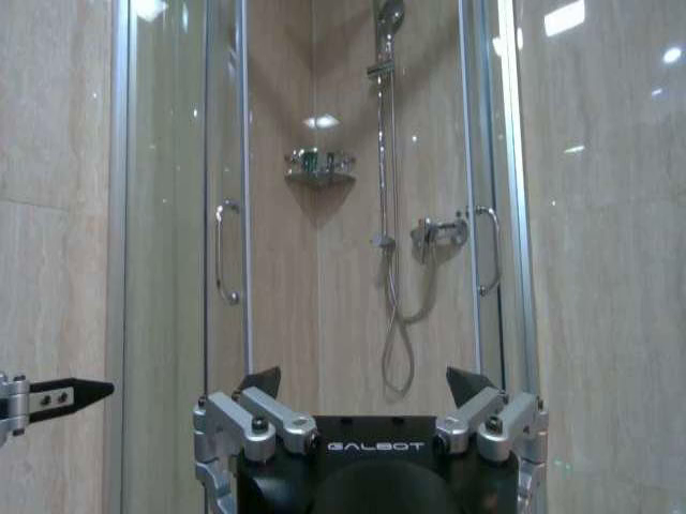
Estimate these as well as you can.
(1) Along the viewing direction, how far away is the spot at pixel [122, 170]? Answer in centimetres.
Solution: Close to 92.0 centimetres.
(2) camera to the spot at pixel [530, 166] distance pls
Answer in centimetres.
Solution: I'd say 111.2 centimetres.
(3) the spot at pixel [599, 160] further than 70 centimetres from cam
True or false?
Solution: true
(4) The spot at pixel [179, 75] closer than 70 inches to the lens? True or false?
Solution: true
